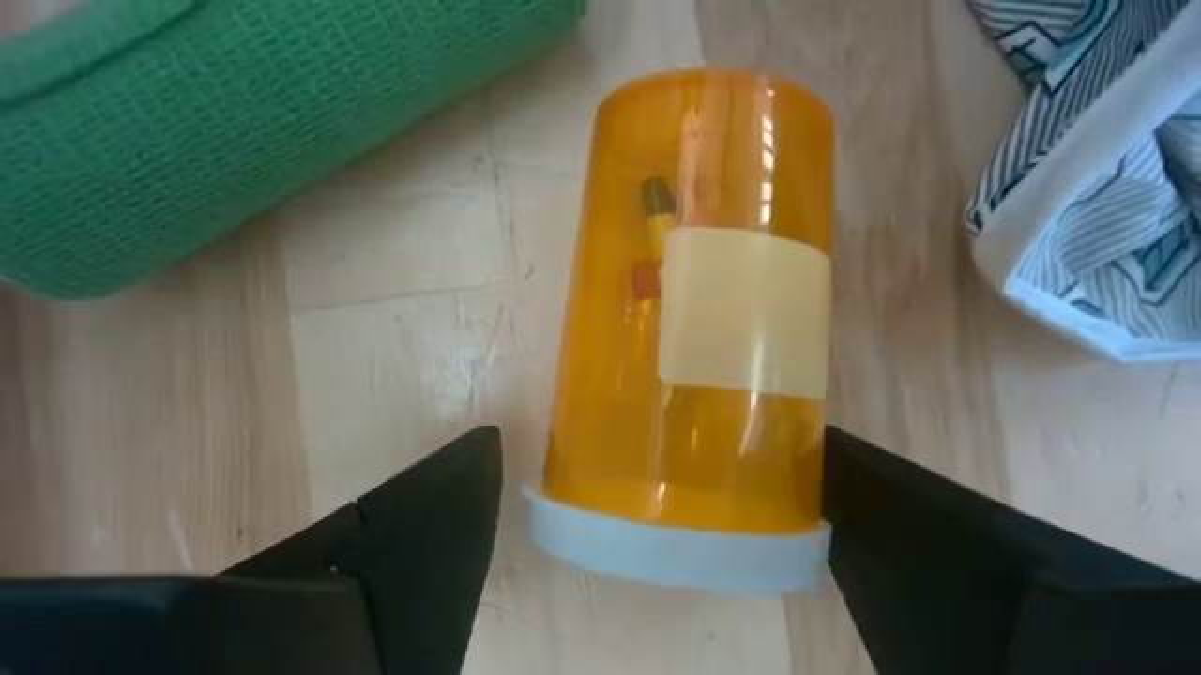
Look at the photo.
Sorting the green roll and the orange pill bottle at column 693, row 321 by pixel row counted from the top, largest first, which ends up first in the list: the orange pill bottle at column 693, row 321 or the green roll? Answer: The orange pill bottle.
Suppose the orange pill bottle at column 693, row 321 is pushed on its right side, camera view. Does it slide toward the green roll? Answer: Yes.
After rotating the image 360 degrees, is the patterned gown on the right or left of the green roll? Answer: Right.
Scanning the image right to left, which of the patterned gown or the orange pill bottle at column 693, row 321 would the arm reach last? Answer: The orange pill bottle.
